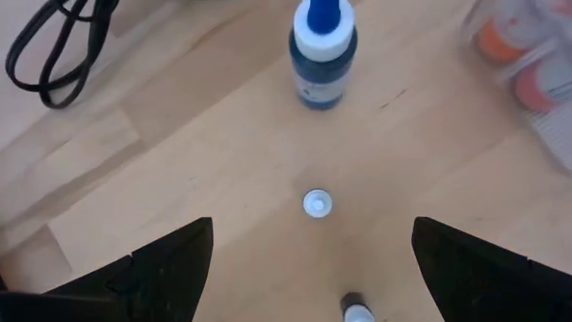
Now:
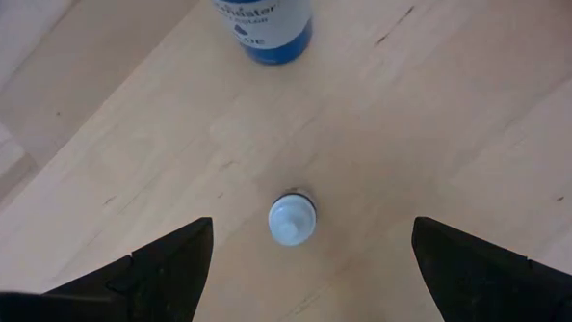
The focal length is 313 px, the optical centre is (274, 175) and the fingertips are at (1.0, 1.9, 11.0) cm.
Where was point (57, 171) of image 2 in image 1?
[159, 154]
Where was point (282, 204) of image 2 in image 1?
[314, 193]
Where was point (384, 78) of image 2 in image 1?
[383, 129]
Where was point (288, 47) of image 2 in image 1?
[328, 103]
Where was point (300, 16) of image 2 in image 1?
[339, 89]
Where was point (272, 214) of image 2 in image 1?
[307, 197]
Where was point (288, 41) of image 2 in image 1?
[329, 100]
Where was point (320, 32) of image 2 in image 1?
[347, 95]
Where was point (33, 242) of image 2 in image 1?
[131, 199]
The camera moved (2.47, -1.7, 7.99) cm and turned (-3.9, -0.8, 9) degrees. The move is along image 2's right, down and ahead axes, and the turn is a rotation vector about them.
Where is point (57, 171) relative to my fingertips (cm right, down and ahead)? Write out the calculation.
Same point in image 1: (159, 154)
Lens distortion: small
Corrected for the turn = (159, 154) rotated by (3.9, 0.8, -9) degrees = (160, 151)
Shift in x = 160 - 57 = 103 px
Pixels from centre = 160 - 274 = -114 px
Depth = (focal length × move right - pixels from centre × move ahead) / shift = (313 × 2.47 - (-114) × 7.99) / 103 = (773.11 - (-910.86)) / 103 = 1683.97 / 103 = 16.3 cm
Right of the camera = (x - centre x) × depth / focal length = (57 - 274) × 16.3 / 313 = -11.3 cm
Down from the camera = (y - centre y) × depth / focal length = (171 - 175) × 16.3 / 313 = -0.2 cm
From the fingertips = (right, down, depth) - fingertips = (-11.3, -0.2, 16.3) - (1.0, 1.9, 11.0) = (-12.3, -2.1, 5.3) cm
If I closed now, would that point be between the fingertips? no
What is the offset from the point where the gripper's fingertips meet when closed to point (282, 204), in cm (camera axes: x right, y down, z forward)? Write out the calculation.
Same point in image 1: (314, 193)
Lens distortion: small
Corrected for the turn = (314, 193) rotated by (3.9, 0.8, -9) degrees = (319, 165)
Shift in y = 165 - 204 = -39 px
Pixels from centre = 165 - 175 = -10 px
Depth = (focal length × move down - pixels from centre × move ahead) / shift = (313 × (-1.7) - (-10) × 7.99) / (-39) = (-532.1 - (-79.9)) / (-39) = -452.2 / (-39) = 11.6 cm
Right of the camera = (x - centre x) × depth / focal length = (282 - 274) × 11.6 / 313 = 0.3 cm
Down from the camera = (y - centre y) × depth / focal length = (204 - 175) × 11.6 / 313 = 1.1 cm
From the fingertips = (right, down, depth) - fingertips = (0.3, 1.1, 11.6) - (1.0, 1.9, 11.0) = (-0.7, -0.8, 0.6) cm
If I closed now, would that point be between the fingertips? maybe
